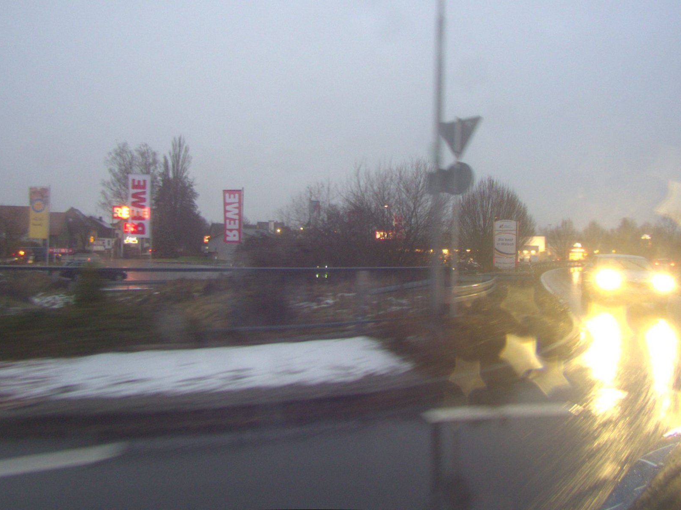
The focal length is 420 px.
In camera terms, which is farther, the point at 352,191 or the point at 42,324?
the point at 352,191

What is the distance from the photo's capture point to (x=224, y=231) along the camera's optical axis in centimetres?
3164

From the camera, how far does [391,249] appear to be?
2047cm

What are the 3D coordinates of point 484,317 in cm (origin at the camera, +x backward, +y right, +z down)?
(-672, 221, 93)

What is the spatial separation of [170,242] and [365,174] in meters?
58.8

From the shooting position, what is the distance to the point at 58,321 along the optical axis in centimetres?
551

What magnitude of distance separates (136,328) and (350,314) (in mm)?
10338

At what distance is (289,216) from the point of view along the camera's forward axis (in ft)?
69.9

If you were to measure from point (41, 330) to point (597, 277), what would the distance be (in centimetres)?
1498

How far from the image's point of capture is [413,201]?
65.6ft

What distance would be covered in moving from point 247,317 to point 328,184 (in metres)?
14.9

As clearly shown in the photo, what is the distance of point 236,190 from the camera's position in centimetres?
3189

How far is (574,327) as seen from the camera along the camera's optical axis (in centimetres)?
829

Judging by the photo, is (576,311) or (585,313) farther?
(585,313)

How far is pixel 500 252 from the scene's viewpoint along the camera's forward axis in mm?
21809

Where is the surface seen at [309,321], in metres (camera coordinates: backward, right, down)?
(-10.91, -0.81, 1.64)

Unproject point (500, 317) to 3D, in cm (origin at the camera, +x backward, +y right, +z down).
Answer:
(-631, 231, 88)

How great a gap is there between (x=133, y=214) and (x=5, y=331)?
2338 centimetres

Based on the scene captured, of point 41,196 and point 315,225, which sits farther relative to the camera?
point 41,196

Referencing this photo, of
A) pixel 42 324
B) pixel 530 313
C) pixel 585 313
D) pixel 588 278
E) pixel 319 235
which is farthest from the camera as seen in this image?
pixel 319 235

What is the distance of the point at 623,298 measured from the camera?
13.2 m

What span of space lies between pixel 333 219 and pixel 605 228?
68.4 metres

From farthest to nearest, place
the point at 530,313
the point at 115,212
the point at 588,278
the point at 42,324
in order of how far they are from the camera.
the point at 115,212, the point at 588,278, the point at 530,313, the point at 42,324
